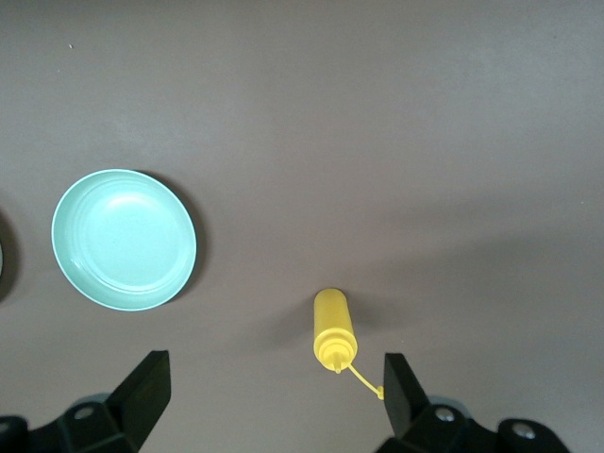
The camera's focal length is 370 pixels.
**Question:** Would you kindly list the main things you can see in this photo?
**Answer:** A plate, a squeeze bottle and two black gripper fingers.

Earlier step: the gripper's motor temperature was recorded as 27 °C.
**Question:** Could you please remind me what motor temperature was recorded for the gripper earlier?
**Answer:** 27 °C.

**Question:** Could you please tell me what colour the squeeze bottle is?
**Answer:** The squeeze bottle is yellow.

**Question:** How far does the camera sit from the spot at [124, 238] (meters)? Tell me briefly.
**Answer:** That's 0.514 m.

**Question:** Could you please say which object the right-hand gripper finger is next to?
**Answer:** The squeeze bottle.

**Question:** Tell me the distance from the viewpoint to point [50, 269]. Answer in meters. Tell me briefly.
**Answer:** Point [50, 269] sits about 0.532 m away.

